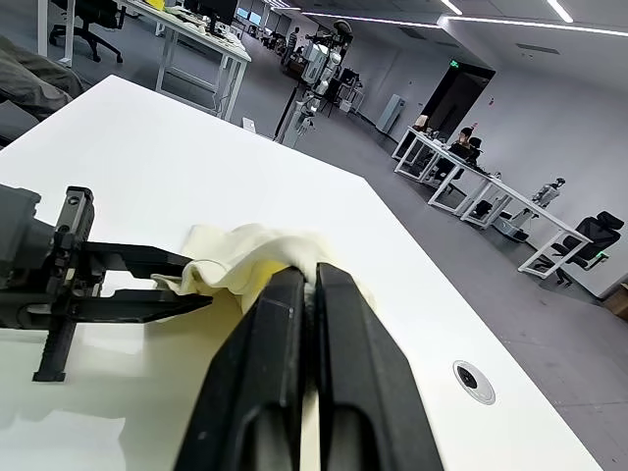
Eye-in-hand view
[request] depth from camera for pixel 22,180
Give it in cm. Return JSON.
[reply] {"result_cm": 30.0}
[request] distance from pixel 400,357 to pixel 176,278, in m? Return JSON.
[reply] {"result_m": 0.190}
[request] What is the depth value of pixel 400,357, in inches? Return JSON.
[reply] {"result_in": 2.5}
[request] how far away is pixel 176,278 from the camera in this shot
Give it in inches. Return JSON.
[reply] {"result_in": 8.4}
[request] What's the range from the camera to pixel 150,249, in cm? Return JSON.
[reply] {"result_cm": 19.9}
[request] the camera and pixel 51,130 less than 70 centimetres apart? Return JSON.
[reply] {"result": true}
